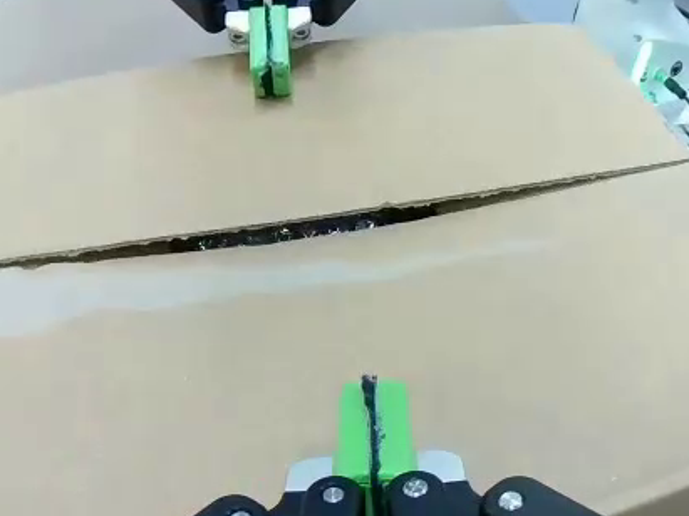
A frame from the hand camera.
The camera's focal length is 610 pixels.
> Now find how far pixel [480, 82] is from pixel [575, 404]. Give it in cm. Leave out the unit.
16.2
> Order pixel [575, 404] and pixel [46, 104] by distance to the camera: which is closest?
pixel [575, 404]
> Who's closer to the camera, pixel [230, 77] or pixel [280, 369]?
pixel [280, 369]
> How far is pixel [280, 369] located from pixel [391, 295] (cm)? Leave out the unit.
4.2
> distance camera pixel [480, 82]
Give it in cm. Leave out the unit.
26.8
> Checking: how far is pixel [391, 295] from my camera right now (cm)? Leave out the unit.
19.0
